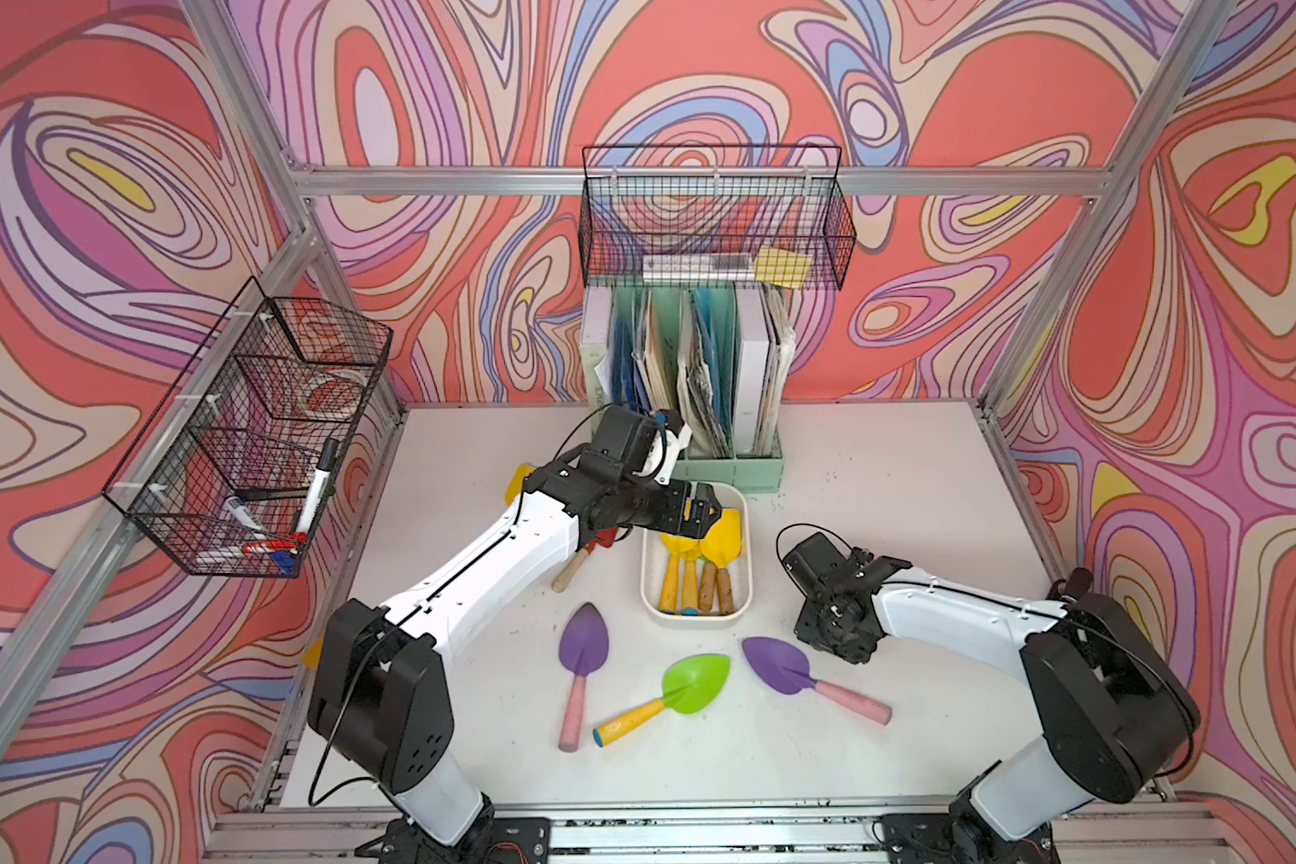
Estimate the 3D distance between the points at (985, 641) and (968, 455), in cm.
70.6
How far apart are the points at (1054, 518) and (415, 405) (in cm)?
120.9
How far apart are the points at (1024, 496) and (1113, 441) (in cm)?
23.8
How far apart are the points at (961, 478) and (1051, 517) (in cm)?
16.3
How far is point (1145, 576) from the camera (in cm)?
86.6
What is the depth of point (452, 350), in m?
1.171
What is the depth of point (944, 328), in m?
1.144
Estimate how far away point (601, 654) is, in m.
0.905
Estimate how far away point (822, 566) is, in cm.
74.3
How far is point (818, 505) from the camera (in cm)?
107.9
